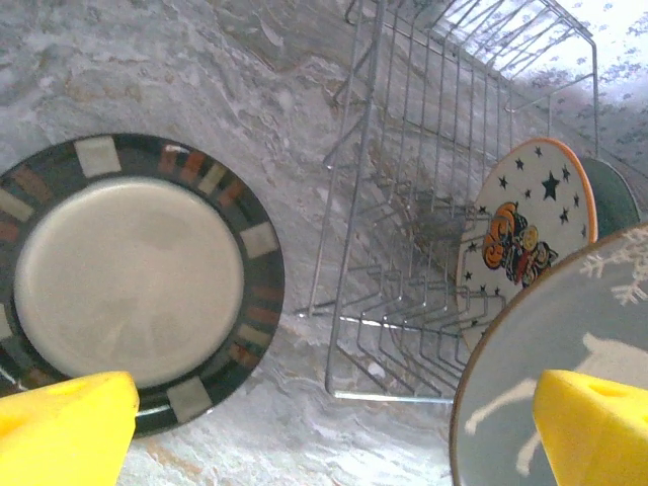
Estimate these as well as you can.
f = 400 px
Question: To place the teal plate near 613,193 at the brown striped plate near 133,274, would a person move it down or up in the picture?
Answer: down

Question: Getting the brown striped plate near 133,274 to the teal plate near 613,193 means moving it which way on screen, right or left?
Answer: right

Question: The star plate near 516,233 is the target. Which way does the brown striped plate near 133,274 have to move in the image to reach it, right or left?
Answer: right

